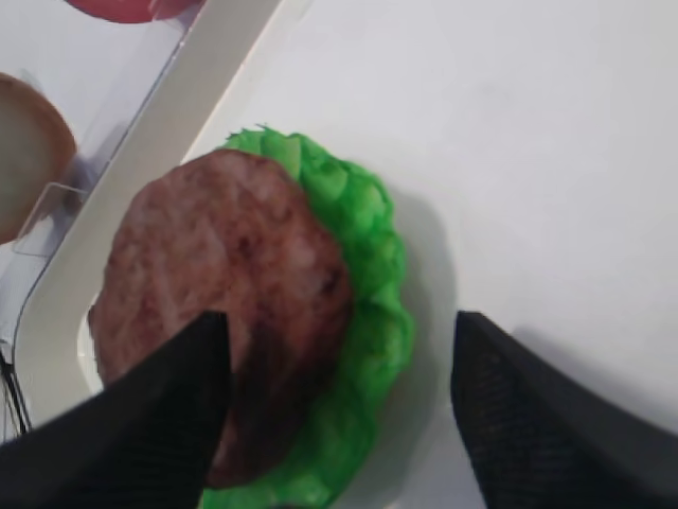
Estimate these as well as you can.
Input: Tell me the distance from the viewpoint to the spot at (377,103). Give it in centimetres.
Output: ~17.6 centimetres
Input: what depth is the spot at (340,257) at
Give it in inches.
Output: ~4.9 inches
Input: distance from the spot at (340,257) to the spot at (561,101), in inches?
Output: ~2.9 inches
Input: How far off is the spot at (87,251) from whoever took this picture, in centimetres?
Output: ~23.8 centimetres
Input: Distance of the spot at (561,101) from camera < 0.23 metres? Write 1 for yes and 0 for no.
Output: 1
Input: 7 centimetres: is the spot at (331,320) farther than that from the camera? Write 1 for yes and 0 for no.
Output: 1
